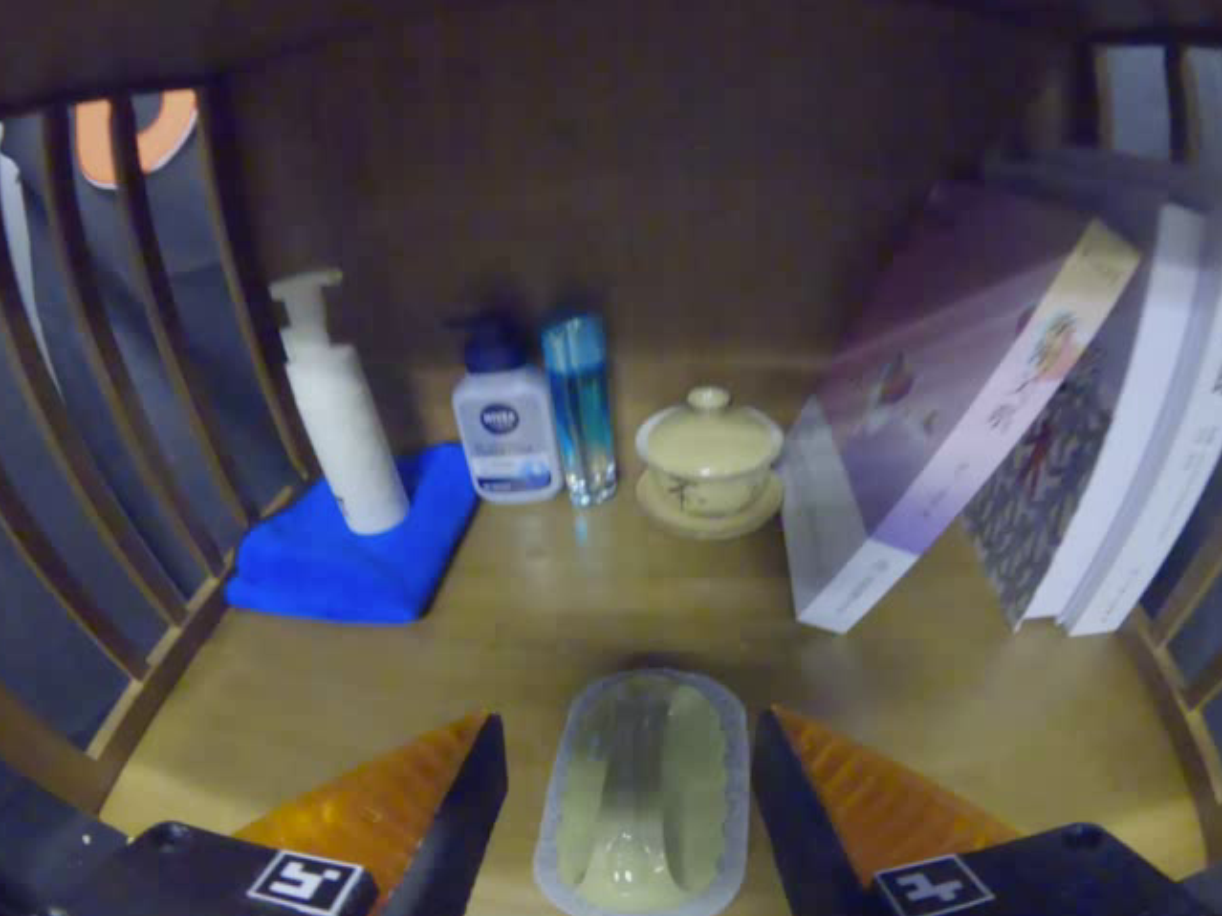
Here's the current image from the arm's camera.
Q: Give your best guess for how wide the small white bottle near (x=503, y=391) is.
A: 5.9 centimeters
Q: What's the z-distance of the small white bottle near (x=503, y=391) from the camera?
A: 33.8 centimeters
